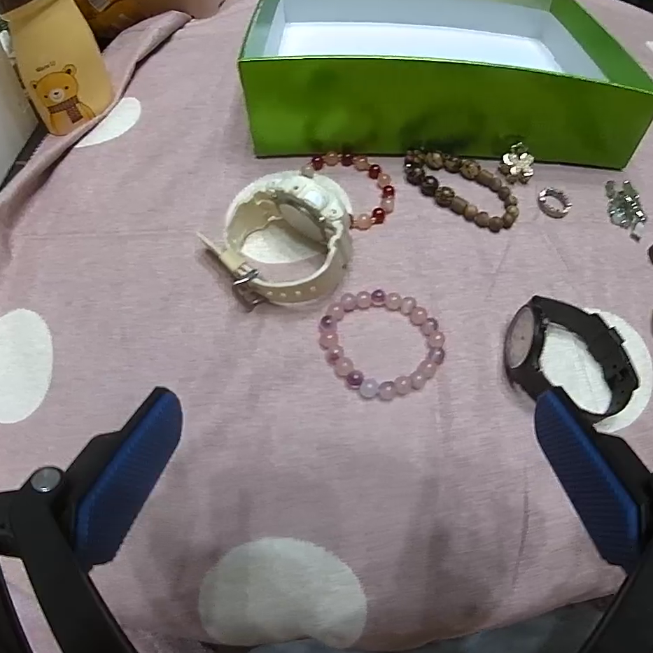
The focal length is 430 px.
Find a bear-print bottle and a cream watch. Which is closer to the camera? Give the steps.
Bear-print bottle: pixel (62, 71), depth ≈ 24.8 cm
Cream watch: pixel (288, 197), depth ≈ 20.9 cm
Comparison: 20.9 < 24.8
Answer: cream watch
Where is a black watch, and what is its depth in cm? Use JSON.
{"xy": [525, 336], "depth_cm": 18.4}
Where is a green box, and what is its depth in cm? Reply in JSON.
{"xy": [451, 77], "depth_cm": 22.2}
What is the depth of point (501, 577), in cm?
14.3
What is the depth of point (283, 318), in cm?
20.9
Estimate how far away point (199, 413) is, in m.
0.181
